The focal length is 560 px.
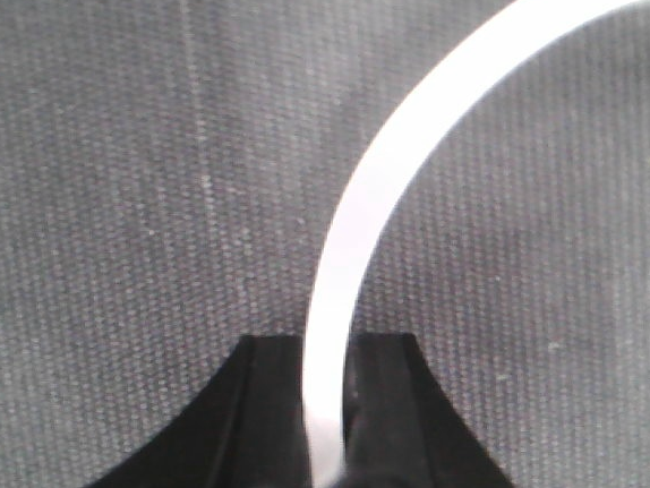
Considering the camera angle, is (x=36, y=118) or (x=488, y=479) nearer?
(x=488, y=479)

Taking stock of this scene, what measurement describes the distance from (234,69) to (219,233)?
0.03m

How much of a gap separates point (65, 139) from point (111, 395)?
55 millimetres

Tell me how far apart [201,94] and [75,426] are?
7.6cm

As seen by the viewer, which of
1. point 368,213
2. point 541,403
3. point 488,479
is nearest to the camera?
point 488,479

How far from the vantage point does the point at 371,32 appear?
0.354 ft

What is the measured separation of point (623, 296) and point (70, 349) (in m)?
0.12

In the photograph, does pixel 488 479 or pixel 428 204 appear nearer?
pixel 488 479

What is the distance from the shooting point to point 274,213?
4.50 inches

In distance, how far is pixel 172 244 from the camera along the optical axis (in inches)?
4.56

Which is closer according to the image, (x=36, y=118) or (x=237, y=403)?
(x=237, y=403)

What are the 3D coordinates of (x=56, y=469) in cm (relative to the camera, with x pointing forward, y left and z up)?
(12.5, 5.9, -4.9)

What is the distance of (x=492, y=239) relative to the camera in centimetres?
11.5

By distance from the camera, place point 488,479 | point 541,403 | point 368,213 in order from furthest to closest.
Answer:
point 541,403 → point 368,213 → point 488,479

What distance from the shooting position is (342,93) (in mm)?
110

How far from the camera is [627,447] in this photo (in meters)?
0.12

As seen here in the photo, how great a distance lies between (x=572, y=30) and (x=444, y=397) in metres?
0.07

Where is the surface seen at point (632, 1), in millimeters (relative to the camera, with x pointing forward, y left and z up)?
(104, -58, 45)

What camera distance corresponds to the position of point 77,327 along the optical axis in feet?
0.39

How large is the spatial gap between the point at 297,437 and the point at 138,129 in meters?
0.07

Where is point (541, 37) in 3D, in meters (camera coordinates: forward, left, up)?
(0.096, -0.037, 0.036)

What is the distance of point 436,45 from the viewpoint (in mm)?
108

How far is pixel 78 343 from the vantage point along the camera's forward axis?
120 millimetres
